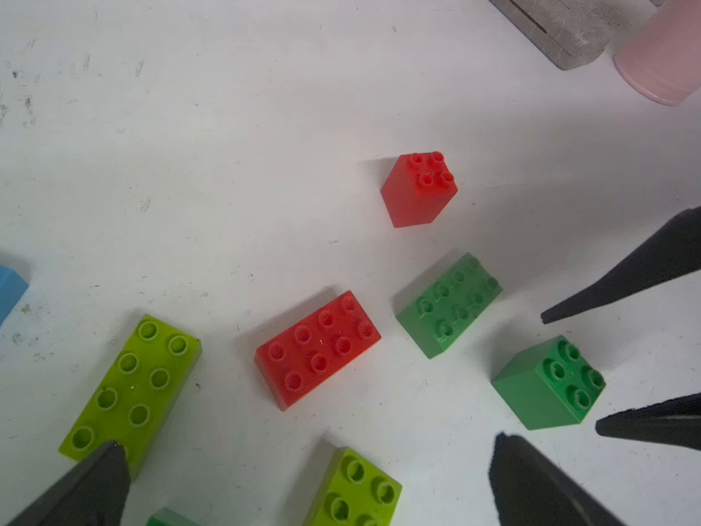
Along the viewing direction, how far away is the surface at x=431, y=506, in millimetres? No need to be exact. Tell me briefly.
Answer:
I'd say 206 millimeters.
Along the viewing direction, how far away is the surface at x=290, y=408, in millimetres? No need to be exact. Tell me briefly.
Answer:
I'd say 203 millimeters.
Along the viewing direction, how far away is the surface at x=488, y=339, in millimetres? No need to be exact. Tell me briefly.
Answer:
I'd say 259 millimeters.
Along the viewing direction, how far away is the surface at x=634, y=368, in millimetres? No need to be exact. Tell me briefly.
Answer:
I'd say 284 millimeters.
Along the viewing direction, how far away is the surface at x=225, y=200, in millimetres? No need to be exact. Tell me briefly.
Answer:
I'd say 243 millimeters.
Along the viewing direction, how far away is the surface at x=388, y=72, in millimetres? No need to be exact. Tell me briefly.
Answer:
I'd say 349 millimeters.
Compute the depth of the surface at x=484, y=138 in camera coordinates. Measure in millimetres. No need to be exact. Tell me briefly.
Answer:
It's 346 millimeters away.
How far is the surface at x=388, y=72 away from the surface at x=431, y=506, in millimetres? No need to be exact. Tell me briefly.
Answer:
I get 318 millimeters.
